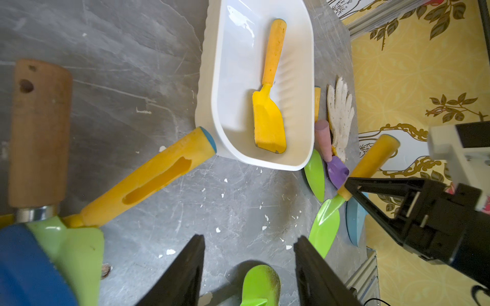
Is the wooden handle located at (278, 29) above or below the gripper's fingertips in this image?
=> Above
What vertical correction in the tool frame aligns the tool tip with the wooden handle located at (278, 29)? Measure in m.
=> 0.124 m up
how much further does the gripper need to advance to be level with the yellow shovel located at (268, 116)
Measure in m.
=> 0.188 m
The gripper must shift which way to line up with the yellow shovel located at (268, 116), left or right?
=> Right
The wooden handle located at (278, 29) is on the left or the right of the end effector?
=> Right
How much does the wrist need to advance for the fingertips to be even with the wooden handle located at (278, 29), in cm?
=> 25.9 cm
